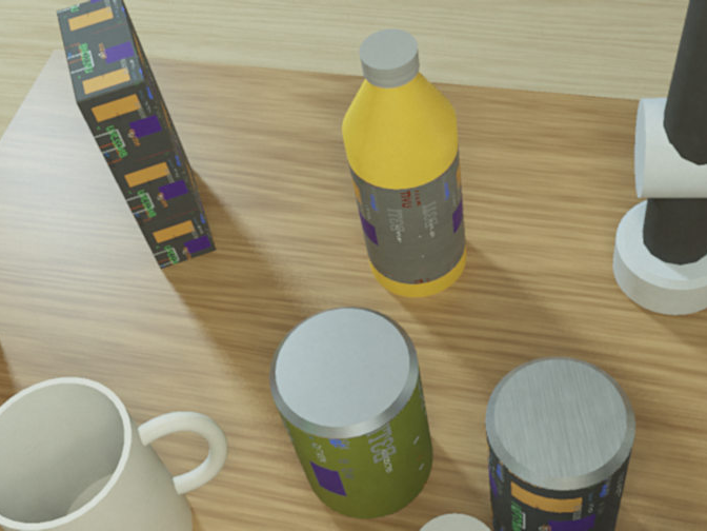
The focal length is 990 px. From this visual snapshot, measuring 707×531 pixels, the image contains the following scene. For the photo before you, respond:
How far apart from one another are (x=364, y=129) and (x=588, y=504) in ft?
0.733

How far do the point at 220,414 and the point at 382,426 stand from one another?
0.547ft

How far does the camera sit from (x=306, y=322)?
0.503 meters

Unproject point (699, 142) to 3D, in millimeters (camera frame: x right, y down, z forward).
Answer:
(170, -60, 488)

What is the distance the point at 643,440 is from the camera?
0.558 m

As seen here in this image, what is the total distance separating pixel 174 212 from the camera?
2.091 ft

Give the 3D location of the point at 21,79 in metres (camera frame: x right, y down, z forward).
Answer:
(-0.578, -0.324, 1.740)

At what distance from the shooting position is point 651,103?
0.518 m

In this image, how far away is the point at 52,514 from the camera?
0.561 meters

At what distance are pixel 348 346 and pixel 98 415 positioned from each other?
0.472 ft

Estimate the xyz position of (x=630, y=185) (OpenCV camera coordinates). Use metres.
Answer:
(0.186, -0.053, 0.663)

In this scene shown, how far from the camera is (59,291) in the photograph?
0.677m

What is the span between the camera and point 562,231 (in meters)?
0.649

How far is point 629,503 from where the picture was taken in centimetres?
53.8

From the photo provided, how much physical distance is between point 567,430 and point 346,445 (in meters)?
0.105

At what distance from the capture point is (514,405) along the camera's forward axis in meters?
0.447

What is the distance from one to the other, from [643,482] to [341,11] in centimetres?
132.6
